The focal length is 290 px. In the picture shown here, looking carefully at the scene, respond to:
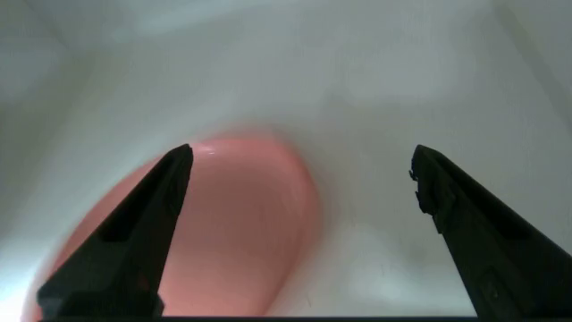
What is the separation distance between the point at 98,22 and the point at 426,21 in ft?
1.814

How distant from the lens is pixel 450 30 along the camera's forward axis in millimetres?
214

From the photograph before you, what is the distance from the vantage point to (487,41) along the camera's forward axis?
0.193m

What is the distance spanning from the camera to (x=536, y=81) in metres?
0.164

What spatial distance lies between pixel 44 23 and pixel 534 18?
2.371ft

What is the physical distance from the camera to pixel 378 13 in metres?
0.269

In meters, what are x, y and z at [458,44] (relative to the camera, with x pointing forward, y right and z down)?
(0.203, 0.122, -0.084)

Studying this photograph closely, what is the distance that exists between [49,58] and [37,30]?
0.164 feet

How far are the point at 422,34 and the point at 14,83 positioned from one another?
2.154 feet

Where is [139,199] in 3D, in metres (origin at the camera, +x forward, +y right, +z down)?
(0.090, -0.044, 0.011)

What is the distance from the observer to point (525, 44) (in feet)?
0.587

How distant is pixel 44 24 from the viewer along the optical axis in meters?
0.546

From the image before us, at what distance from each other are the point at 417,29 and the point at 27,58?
2.170 ft

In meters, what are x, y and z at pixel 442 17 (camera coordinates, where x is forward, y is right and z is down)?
(0.228, 0.125, -0.115)

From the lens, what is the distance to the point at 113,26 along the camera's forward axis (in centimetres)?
53.0

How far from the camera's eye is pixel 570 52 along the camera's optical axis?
0.161 m

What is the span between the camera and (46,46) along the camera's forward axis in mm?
560
